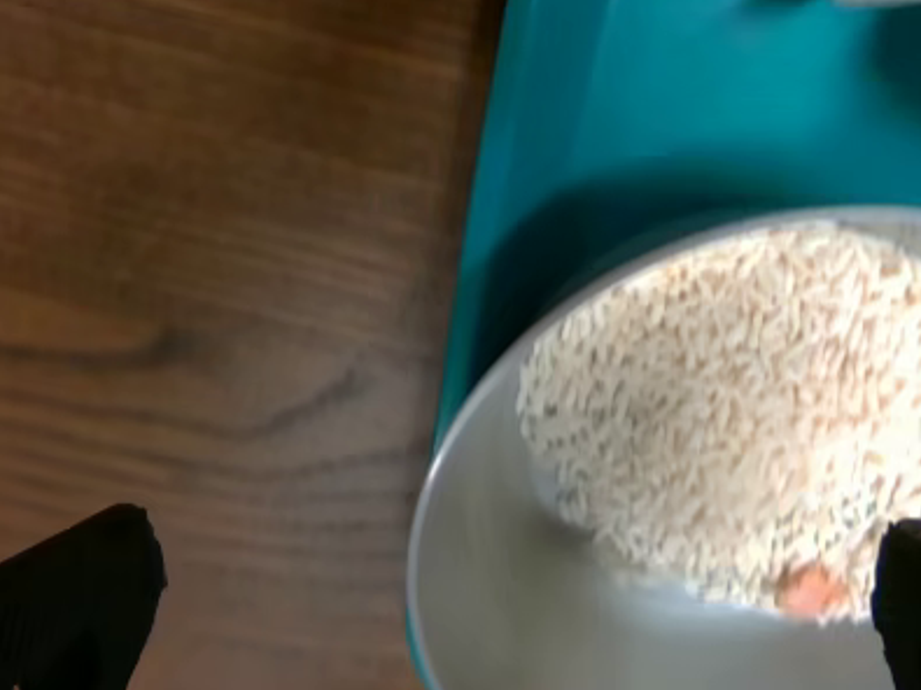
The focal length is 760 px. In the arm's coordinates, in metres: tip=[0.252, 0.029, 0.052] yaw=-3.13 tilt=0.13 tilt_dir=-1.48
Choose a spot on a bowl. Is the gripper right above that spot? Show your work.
Bowl: at (530, 628)
Spot straight below the gripper: (517, 387)
Error right in the image ~ 0.002 m
Error up in the image ~ -0.044 m
Image right, in the arm's axes = (cos(yaw), sin(yaw)) = (cos(-3.13), sin(-3.13)) = (-1.000, -0.012)
Image up, in the arm's axes = (-sin(yaw), cos(yaw)) = (0.012, -1.000)
Move = error right * image right + error up * image up = 0.002 * (-1.000, -0.012) + (-0.044) * (0.012, -1.000) = (-0.003, 0.044) m
New position = tip + move = (0.252, 0.029) + (-0.003, 0.044) = (0.249, 0.073) m
Distance to move = sqrt((-0.003)**2 + 0.044**2) = 0.044 m
Lined up (within 0.02 m)? 0.044 >= 0.02, so no
